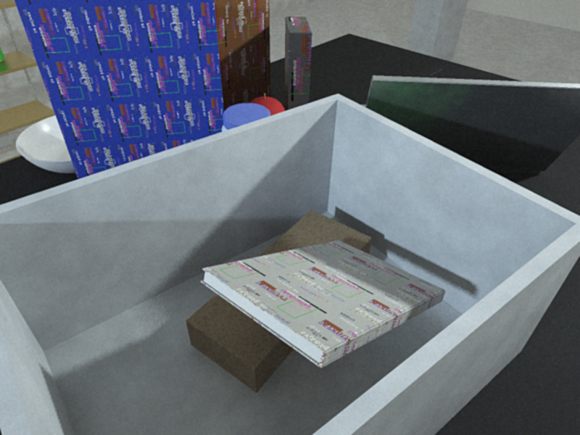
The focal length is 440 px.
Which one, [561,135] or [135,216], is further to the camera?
[561,135]

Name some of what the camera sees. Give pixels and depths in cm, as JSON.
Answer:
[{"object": "box", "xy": [297, 61], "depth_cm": 72.7}, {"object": "book", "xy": [323, 296], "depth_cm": 34.8}, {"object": "laptop", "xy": [484, 117], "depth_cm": 59.1}]

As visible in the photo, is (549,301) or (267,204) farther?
(267,204)

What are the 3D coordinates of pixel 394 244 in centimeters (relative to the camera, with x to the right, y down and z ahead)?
(12.6, 3.3, 52.8)

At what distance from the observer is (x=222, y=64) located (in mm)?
762

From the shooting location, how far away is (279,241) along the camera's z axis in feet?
1.661

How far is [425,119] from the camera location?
23.75 inches

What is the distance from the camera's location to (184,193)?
17.44 inches

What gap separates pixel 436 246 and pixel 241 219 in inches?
8.70

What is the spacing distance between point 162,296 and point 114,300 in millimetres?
53

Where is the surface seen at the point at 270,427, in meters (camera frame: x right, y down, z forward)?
(-0.017, 0.184, 0.382)

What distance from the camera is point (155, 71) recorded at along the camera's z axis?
507mm

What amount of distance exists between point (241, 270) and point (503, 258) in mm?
244

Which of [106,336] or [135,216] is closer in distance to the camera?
[135,216]

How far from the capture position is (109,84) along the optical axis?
506 mm

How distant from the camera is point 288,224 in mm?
576

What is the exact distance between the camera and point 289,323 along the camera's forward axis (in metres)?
0.298

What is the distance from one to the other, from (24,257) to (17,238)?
22 millimetres
